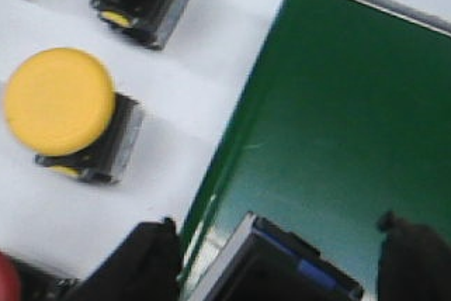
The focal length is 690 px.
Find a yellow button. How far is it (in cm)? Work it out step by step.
Pixel: (59, 93)
Opposite edges: (9, 126), (108, 76)
Size in pixels = sqrt((108 - 9)^2 + (126 - 76)^2) = 111 px
True size ≈ 3.8 cm
Distance = focal length * true size / size in pixels = 690 * 3.8 / 111 = 23.6 cm
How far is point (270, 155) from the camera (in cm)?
24.4
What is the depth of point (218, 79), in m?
0.322
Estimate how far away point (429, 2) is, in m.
0.334
